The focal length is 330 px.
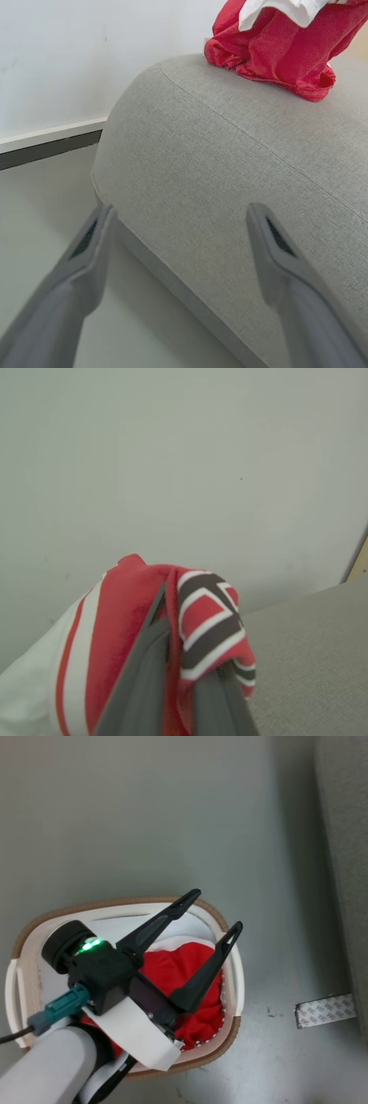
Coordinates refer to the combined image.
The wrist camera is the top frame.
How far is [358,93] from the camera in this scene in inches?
21.41

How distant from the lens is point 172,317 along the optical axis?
1.743 feet

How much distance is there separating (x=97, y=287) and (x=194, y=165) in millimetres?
313

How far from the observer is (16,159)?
0.64m

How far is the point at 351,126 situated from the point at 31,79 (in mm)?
514

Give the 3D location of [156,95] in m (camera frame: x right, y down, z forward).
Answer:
(-0.036, -0.115, 0.420)

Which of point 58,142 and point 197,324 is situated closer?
point 197,324

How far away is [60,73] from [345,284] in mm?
568

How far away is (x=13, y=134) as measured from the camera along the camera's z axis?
23.63 inches

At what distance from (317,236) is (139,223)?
0.24 m

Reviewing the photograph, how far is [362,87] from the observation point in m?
0.58

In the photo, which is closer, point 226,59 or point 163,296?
point 226,59

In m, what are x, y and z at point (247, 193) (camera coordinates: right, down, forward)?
(0.071, 0.010, 0.365)

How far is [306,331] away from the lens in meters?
0.07

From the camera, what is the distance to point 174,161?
404mm

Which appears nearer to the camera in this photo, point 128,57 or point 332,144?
point 332,144

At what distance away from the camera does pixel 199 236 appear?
40.8 centimetres
